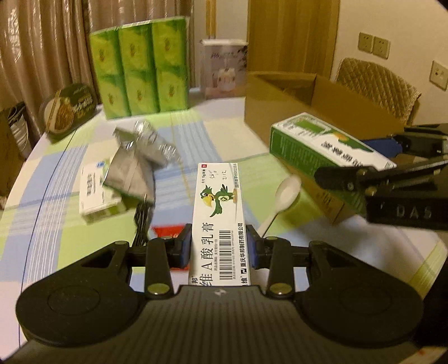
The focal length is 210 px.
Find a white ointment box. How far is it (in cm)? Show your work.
Location: (220, 212)
Endpoints: (192, 224), (245, 224)
Apparent size = 245 - 192 = 53 px
Actual size ≈ 3.7 cm
Distance from the camera = focal length * actual size / apparent size = 210 * 3.7 / 53 = 14.7 cm
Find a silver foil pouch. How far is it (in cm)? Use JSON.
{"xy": [132, 173], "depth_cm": 29.5}
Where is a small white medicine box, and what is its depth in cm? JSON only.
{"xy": [95, 191], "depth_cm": 28.4}
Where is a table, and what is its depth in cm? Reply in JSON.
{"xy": [42, 212], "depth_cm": 26.8}
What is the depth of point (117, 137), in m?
0.330
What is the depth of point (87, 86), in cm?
50.1
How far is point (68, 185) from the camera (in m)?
0.324
